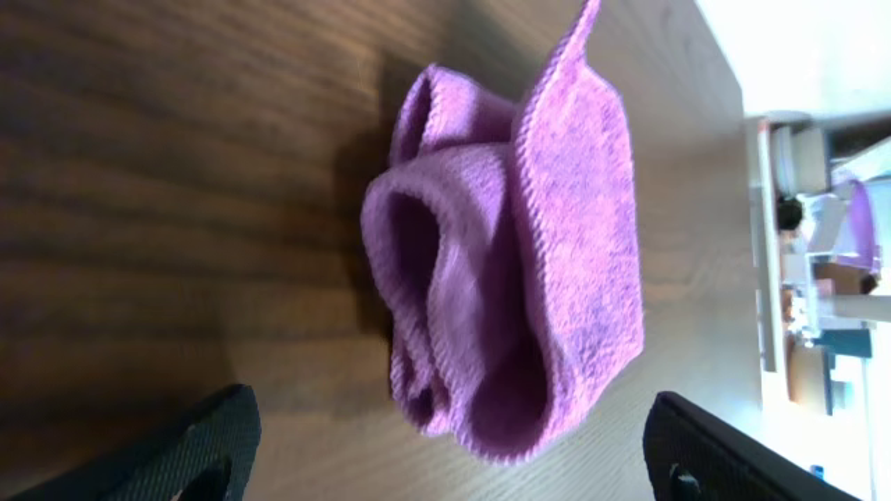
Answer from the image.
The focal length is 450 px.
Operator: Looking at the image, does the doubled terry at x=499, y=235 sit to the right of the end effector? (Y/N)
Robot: Y.
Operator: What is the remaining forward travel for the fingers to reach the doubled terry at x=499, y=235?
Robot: Approx. 1.5 inches.
